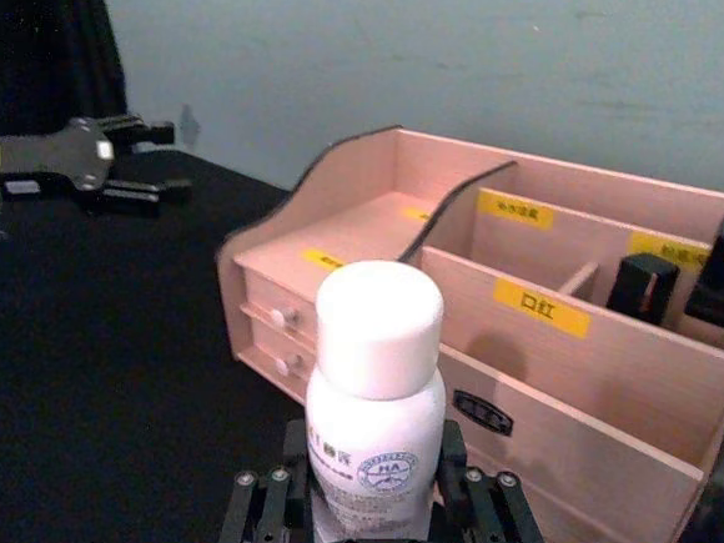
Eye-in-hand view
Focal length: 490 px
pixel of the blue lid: not in frame
distance from camera to the white cap: 11.1 centimetres
measured depth of pixel (679,433): 22.2 centimetres
